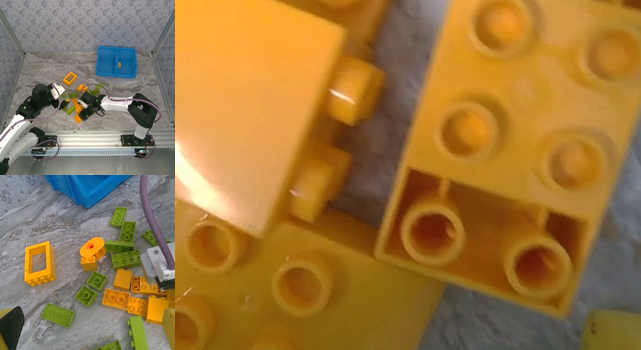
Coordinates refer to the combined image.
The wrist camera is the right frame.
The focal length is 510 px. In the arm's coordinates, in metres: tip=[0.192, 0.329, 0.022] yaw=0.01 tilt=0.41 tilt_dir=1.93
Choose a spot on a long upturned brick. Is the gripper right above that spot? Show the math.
Long upturned brick: at (541, 83)
Where the gripper would land: (360, 338)
Error right in the picture ≈ 0.029 m
Error up in the picture ≈ 0.046 m
Picture right, in the arm's axes = (cos(yaw), sin(yaw)) = (cos(0.01), sin(0.01)) = (1.000, 0.010)
Picture up, in the arm's axes = (-sin(yaw), cos(yaw)) = (-0.010, 1.000)
Move = error right × picture right + error up × picture up = 0.029 × (1.000, 0.010) + 0.046 × (-0.010, 1.000) = (0.029, 0.046) m
Goal = tip + move = (0.192, 0.329) + (0.029, 0.046) = (0.221, 0.375) m
Length of the move = √(0.029² + 0.046²) = 0.054 m
Lined up (within 0.02 m)? 0.054 ≥ 0.02, so no
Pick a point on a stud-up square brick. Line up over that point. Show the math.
Stud-up square brick: at (263, 315)
Where the gripper would land: (360, 338)
Error right in the picture ≈ -0.015 m
Error up in the picture ≈ 0.007 m
Picture right, in the arm's axes = (cos(yaw), sin(yaw)) = (cos(0.01), sin(0.01)) = (1.000, 0.010)
Picture up, in the arm's axes = (-sin(yaw), cos(yaw)) = (-0.010, 1.000)
Move = error right × picture right + error up × picture up = -0.015 × (1.000, 0.010) + 0.007 × (-0.010, 1.000) = (-0.015, 0.007) m
Goal = tip + move = (0.192, 0.329) + (-0.015, 0.007) = (0.177, 0.336) m
Length of the move = √((-0.015)² + 0.007²) = 0.017 m
Lined up before the move (within 0.02 m)? 0.017 < 0.02, so yes
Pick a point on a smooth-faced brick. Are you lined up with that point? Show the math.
Smooth-faced brick: at (192, 76)
Where the gripper would land: (360, 338)
Error right in the picture ≈ -0.022 m
Error up in the picture ≈ 0.047 m
Picture right, in the arm's axes = (cos(yaw), sin(yaw)) = (cos(0.01), sin(0.01)) = (1.000, 0.010)
Picture up, in the arm's axes = (-sin(yaw), cos(yaw)) = (-0.010, 1.000)
Move = error right × picture right + error up × picture up = -0.022 × (1.000, 0.010) + 0.047 × (-0.010, 1.000) = (-0.022, 0.047) m
Goal = tip + move = (0.192, 0.329) + (-0.022, 0.047) = (0.170, 0.376) m
Length of the move = √((-0.022)² + 0.047²) = 0.052 m
Lined up (within 0.02 m)? 0.052 ≥ 0.02, so no
